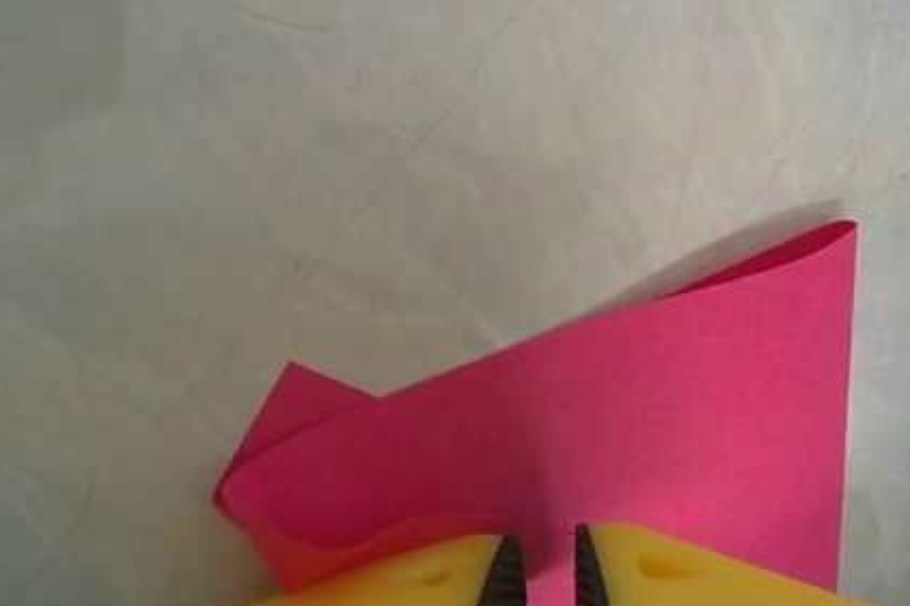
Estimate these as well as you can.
In order to align with the paper at [660, 404], should the arm translate left or right?
A. right
B. left
Answer: A.
how far ahead of the gripper tips is the paper at [660, 404] along its axis
Give it in inches.
Answer: 0.5 inches
